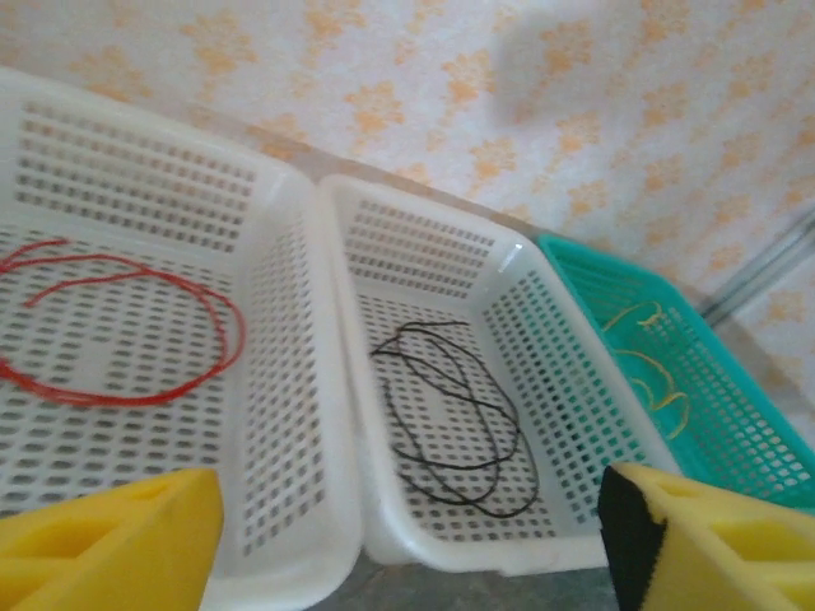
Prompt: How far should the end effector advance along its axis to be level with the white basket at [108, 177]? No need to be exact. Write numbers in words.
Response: thirty-two centimetres

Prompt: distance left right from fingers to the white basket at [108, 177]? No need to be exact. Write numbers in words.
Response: left twenty-four centimetres

